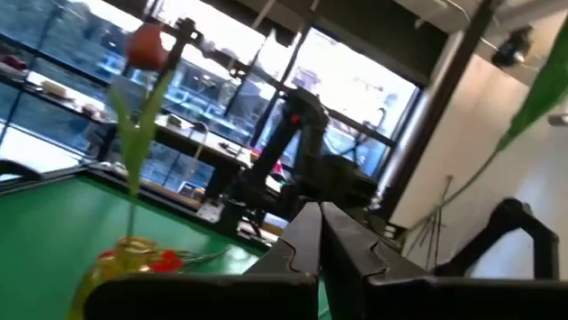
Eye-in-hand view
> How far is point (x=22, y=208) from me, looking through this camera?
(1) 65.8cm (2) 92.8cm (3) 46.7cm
(3)
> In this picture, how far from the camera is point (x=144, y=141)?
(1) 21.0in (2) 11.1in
(2)
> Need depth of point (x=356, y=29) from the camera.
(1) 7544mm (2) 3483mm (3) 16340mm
(2)
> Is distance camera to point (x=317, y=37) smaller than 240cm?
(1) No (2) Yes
(1)
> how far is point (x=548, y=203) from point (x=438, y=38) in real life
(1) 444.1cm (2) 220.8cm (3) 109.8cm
(2)
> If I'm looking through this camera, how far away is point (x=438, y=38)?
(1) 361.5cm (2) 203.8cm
(1)
